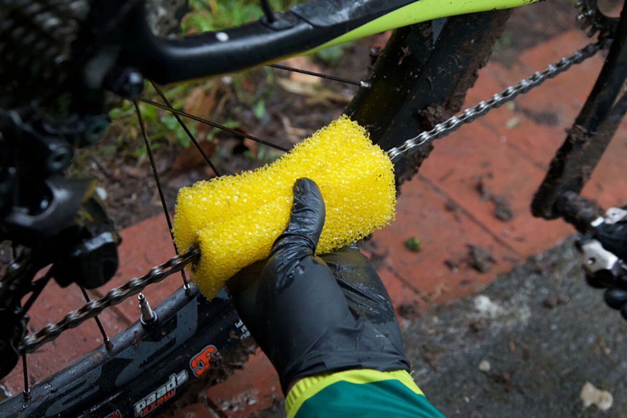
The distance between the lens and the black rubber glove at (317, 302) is 0.550 meters.
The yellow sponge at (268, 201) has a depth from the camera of 0.577 meters.
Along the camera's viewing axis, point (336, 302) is 0.556 meters out.
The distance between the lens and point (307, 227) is 0.568 meters.
